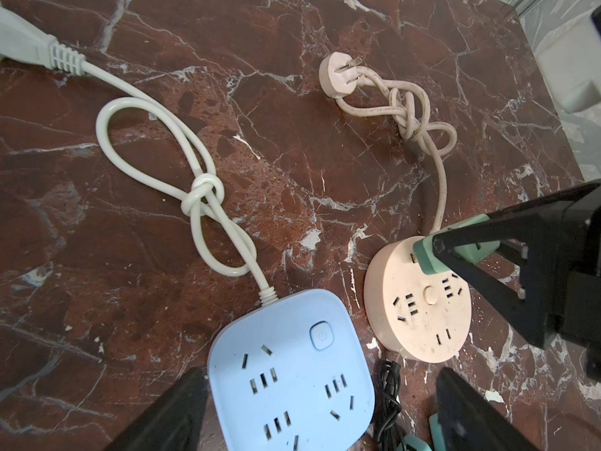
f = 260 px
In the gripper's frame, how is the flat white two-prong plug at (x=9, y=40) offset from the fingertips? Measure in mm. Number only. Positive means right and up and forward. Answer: [-183, 114, 129]
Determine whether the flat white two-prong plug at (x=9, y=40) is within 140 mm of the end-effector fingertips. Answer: No.
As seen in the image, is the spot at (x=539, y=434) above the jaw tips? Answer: No.
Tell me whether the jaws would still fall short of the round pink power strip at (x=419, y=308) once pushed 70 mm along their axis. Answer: Yes.
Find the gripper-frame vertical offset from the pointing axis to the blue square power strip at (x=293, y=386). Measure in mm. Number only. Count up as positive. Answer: -66
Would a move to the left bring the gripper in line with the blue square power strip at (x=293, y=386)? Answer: Yes.
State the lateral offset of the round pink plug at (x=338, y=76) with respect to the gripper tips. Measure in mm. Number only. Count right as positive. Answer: 19
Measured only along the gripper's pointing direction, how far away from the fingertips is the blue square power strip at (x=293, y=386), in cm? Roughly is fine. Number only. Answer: 5
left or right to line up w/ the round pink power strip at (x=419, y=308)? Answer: right
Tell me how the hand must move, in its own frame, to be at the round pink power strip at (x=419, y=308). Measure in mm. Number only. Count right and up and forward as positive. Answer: [84, -64, 109]
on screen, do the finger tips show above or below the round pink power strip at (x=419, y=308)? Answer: Below.
